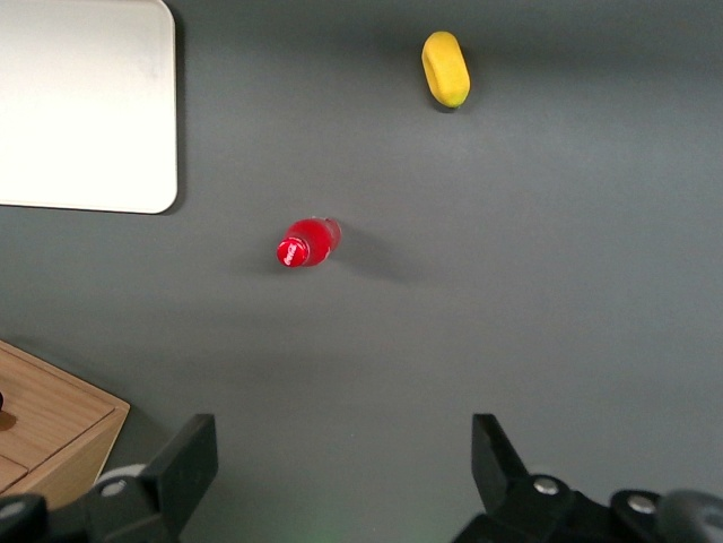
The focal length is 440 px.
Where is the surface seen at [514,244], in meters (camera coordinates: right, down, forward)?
(0.202, -0.037, 0.593)

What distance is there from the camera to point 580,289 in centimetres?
60.2

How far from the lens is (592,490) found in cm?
65.7

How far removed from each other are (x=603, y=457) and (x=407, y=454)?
0.295 metres

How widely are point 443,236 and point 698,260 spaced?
35.4cm

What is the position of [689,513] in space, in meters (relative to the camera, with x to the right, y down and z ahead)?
(0.065, 0.048, 0.087)

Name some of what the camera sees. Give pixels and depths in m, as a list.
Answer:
- cabinet [57, 430]: 0.542 m

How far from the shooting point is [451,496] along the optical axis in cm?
66.2

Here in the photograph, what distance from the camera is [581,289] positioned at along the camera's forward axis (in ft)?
1.975

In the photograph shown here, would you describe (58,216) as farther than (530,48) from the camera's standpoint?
Yes

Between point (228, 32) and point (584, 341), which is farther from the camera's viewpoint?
point (584, 341)

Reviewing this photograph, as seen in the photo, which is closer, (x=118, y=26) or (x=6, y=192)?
(x=118, y=26)

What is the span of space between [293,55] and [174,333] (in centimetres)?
41.4

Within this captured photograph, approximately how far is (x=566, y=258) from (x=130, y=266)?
606 millimetres

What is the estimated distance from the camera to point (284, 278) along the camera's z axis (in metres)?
0.607

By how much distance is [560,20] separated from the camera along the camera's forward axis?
1.779 ft

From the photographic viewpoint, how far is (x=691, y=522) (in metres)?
0.084

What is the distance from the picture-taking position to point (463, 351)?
621 millimetres
